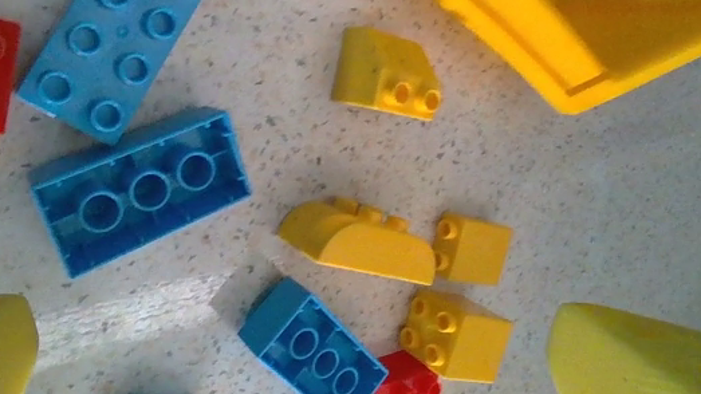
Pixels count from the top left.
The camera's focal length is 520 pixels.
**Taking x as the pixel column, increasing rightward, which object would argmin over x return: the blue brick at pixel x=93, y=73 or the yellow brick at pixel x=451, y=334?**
The blue brick

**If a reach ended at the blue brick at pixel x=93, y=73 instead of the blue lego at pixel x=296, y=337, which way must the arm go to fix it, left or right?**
Right

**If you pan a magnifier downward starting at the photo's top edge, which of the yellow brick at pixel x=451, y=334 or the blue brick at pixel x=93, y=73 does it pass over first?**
The blue brick

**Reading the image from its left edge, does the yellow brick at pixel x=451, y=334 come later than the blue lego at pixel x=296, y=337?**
Yes

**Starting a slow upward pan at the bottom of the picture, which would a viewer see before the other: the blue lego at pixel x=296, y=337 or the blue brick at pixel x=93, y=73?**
The blue lego

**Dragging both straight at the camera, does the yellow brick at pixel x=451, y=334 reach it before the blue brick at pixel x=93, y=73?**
No

